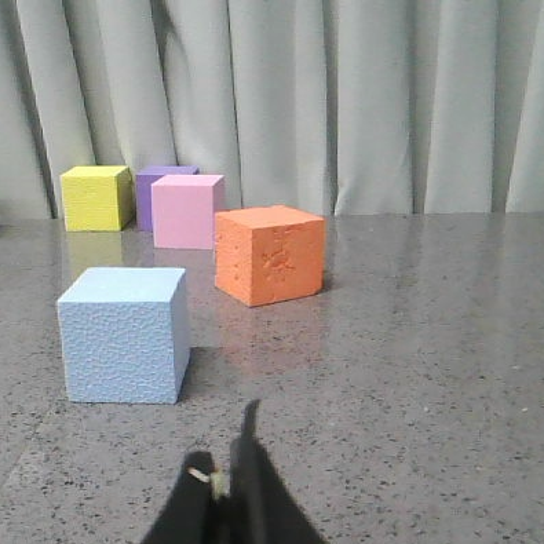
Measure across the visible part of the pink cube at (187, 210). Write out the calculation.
Actual size ≈ 6.8 cm
Edge pixels: (187, 175), (187, 247)
Apparent size = 247 − 175 = 72 px
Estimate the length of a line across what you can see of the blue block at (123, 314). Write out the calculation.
Actual size ≈ 7.9 cm
Edge pixels: (123, 267), (123, 401)
Apparent size = 401 − 267 = 134 px
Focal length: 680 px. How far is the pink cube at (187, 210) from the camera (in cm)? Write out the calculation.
Distance from the camera = focal length × actual size ÷ apparent size = 680 × 6.8 ÷ 72 = 64.2 cm
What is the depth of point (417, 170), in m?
0.753
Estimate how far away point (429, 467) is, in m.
0.302
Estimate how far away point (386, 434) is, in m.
0.329
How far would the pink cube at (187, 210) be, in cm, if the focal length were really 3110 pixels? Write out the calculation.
Distance from the camera = focal length × actual size ÷ apparent size = 3110 × 6.8 ÷ 72 = 293.7 cm
